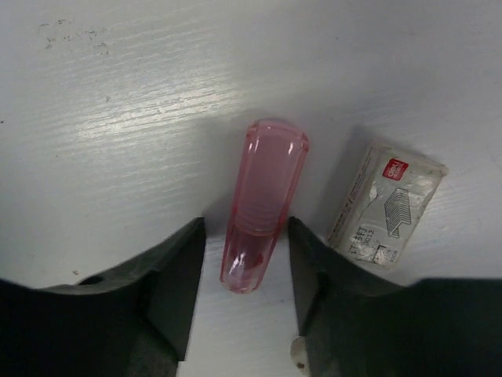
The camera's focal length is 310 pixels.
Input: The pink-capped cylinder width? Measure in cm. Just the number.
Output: 2.5
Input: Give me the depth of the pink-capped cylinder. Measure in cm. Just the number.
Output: 12.6
